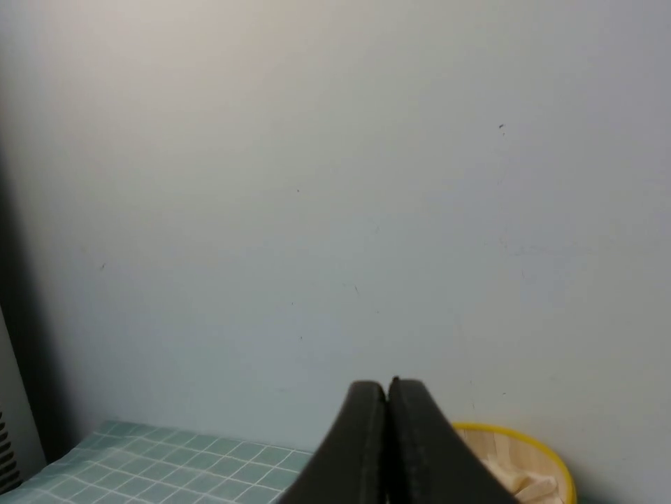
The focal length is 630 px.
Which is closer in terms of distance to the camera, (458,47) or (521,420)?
(458,47)

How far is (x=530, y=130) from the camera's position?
0.595 meters

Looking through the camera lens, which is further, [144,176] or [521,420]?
[144,176]

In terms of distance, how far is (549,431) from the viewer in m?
0.663

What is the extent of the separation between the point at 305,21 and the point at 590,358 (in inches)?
18.39

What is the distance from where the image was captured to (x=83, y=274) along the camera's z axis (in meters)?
1.079

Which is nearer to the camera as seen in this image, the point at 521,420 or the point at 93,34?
the point at 521,420

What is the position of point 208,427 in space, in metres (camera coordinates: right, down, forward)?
(-0.197, 0.273, 0.997)

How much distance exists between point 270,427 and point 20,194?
0.603 meters

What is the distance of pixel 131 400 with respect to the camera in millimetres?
1101

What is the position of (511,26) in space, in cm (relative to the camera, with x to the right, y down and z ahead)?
(16.1, -20.6, 58.1)

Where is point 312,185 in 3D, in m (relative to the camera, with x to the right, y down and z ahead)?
(-0.028, -0.079, 0.758)

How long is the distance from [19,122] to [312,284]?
0.605 metres

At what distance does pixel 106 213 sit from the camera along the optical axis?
3.281 feet

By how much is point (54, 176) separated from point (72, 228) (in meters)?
0.088

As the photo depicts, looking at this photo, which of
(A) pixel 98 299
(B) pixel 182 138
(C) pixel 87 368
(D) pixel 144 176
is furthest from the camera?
(C) pixel 87 368

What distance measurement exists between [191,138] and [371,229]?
0.955ft

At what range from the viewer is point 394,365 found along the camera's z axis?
757mm

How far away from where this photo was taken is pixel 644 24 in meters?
0.520

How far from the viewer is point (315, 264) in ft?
2.581

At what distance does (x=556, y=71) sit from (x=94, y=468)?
841mm

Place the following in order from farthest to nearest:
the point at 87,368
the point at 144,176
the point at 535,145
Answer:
the point at 87,368, the point at 144,176, the point at 535,145

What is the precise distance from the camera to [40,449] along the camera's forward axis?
45.46 inches
